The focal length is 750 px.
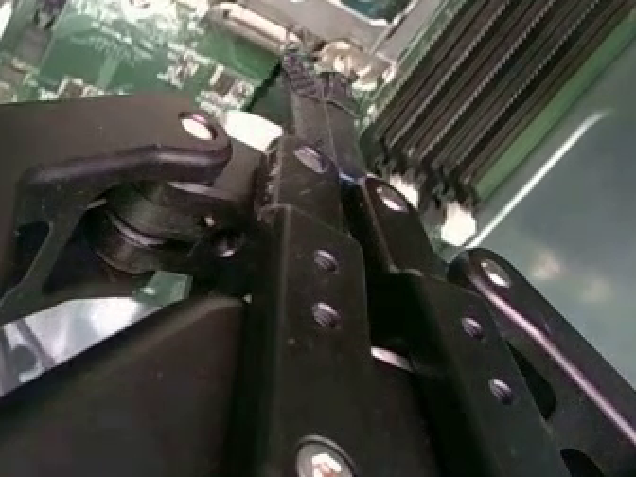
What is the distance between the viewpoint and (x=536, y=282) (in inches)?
8.18

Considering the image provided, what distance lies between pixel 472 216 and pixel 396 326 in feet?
0.394

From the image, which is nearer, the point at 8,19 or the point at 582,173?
the point at 8,19

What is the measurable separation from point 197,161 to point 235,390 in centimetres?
4.4

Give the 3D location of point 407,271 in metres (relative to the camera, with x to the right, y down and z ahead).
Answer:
(0.012, 0.004, 0.106)

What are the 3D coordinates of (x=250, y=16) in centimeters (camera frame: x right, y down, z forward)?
(-1.6, -5.4, 17.9)

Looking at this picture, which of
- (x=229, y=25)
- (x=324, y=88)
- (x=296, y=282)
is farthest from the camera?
(x=229, y=25)

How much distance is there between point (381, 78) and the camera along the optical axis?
197mm

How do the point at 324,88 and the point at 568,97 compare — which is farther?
the point at 568,97

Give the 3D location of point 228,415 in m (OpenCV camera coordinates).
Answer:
(-0.009, 0.017, 0.073)

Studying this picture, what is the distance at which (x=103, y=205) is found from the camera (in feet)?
0.348

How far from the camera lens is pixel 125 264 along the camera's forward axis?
10.7 cm

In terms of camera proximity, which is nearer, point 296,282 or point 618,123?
point 296,282

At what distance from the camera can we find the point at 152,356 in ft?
0.244

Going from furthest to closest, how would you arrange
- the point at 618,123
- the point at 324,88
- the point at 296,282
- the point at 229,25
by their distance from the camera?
the point at 618,123 > the point at 229,25 > the point at 324,88 > the point at 296,282

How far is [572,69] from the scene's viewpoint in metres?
0.203

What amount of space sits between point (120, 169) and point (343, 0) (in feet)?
0.330

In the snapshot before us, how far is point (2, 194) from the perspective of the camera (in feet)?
0.252

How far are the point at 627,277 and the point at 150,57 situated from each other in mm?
128

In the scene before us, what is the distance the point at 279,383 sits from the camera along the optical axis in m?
0.071

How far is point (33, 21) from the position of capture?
0.544ft

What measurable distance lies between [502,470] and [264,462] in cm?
2.6
